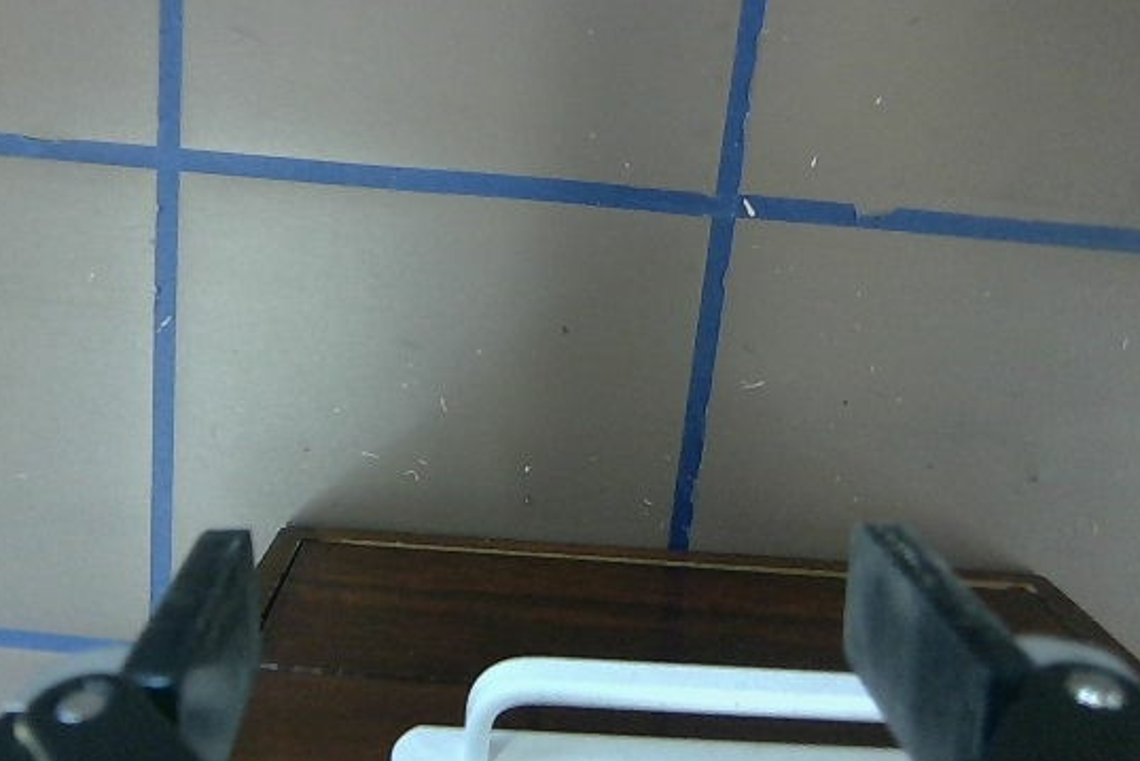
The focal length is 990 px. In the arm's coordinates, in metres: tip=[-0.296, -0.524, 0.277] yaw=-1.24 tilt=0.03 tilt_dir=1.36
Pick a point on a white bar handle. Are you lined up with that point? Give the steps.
White bar handle: pixel (537, 679)
Where the gripper would land: (541, 266)
Gap right in the image ~ -0.003 m
Gap up in the image ~ -0.095 m
Image right, in the arm's axes = (cos(yaw), sin(yaw)) = (cos(-1.24), sin(-1.24)) = (0.325, -0.946)
Image up, in the arm's axes = (-sin(yaw), cos(yaw)) = (0.946, 0.325)
Move = gap right * image right + gap up * image up = -0.003 * (0.325, -0.946) + (-0.095) * (0.946, 0.325) = (-0.091, -0.028) m
Target = tip + move = (-0.296, -0.524) + (-0.091, -0.028) = (-0.387, -0.552) m
Distance to move = sqrt((-0.091)**2 + (-0.028)**2) = 0.095 m
Lined up (within 0.02 m)? 0.095 >= 0.02, so no
